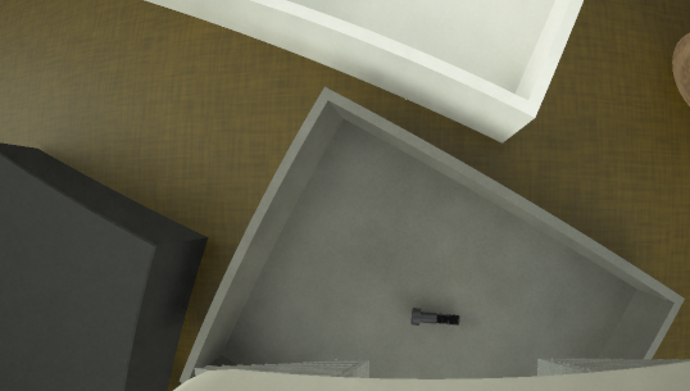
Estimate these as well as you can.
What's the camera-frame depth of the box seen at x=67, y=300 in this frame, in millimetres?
Approximately 172 millimetres.

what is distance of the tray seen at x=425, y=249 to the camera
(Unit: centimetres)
Approximately 19.1 centimetres.

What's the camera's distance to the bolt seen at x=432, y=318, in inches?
Approximately 7.2 inches.

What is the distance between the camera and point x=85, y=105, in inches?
Approximately 9.0 inches.

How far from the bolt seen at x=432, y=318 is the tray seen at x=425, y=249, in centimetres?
Approximately 3.1 centimetres.

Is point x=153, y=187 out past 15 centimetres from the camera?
Yes.

